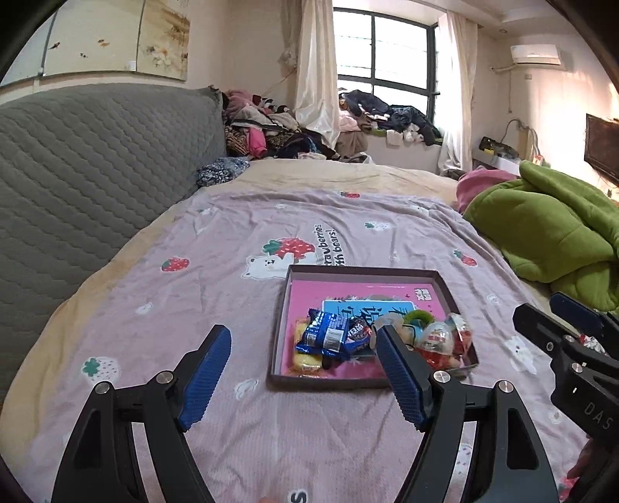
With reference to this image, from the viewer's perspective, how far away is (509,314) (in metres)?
0.357

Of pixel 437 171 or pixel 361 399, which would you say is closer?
pixel 361 399

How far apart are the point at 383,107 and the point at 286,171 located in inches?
83.48

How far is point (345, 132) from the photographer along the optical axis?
87.40 inches

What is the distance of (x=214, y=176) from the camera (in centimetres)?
106.1

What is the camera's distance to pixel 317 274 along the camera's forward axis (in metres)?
0.448

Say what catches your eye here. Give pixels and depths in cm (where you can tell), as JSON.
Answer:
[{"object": "yellow candy", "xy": [304, 357], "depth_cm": 29.2}, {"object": "grey quilted headboard", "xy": [84, 166]}, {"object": "pink floor", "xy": [305, 285], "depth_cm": 44.0}, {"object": "window", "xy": [401, 57]}, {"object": "blue snack packet", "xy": [322, 335], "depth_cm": 29.3}]

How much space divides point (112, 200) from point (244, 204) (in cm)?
44.7

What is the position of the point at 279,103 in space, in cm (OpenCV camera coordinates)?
(-27.2, -168.5, 206.9)

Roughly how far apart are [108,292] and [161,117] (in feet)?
2.658

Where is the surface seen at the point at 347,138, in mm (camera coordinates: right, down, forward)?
(440, -1340, 2255)

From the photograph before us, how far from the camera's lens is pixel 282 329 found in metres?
0.346

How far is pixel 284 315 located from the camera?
36.8cm

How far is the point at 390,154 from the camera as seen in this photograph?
243.7cm

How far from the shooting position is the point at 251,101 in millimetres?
1545

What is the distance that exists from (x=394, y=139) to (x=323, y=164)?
5.054 feet

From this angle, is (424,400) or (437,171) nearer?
(424,400)
